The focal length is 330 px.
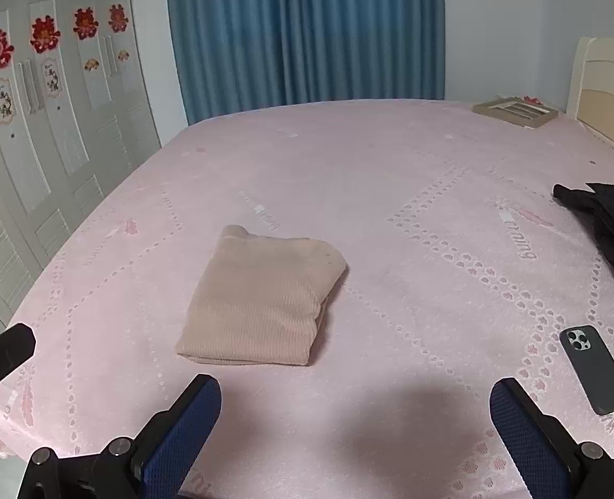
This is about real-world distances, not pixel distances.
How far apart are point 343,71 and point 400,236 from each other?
1.83 m

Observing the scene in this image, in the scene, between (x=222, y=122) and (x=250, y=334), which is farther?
(x=222, y=122)

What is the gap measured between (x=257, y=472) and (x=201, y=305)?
0.24 meters

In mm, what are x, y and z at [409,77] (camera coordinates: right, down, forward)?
(644, -1198, 1929)

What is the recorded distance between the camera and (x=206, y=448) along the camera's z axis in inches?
12.24

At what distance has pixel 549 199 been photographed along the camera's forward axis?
641 mm

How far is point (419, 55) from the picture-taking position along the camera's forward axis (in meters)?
1.81

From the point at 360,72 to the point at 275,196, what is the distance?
65.44 inches

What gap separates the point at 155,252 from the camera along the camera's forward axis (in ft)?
2.20

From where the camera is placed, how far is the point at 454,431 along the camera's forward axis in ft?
0.94

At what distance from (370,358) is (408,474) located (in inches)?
6.13

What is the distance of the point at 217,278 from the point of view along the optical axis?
1.594 feet

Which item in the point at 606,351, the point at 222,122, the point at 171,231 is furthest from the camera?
the point at 222,122

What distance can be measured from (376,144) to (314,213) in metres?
0.44

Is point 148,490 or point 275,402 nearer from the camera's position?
point 148,490

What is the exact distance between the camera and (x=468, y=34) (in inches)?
65.72

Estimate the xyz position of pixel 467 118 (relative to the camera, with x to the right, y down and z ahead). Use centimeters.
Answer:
(66.6, -59.3, 121.1)

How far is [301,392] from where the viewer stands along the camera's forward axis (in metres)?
0.36

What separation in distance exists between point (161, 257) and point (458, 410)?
0.62 m

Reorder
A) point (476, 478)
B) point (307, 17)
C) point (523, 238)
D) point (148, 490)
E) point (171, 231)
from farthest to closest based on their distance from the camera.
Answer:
point (307, 17) > point (171, 231) > point (523, 238) > point (476, 478) > point (148, 490)

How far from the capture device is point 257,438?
0.32 meters

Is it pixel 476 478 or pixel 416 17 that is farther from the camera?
pixel 416 17

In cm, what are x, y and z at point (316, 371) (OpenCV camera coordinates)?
(1.0, 14.8, 37.8)
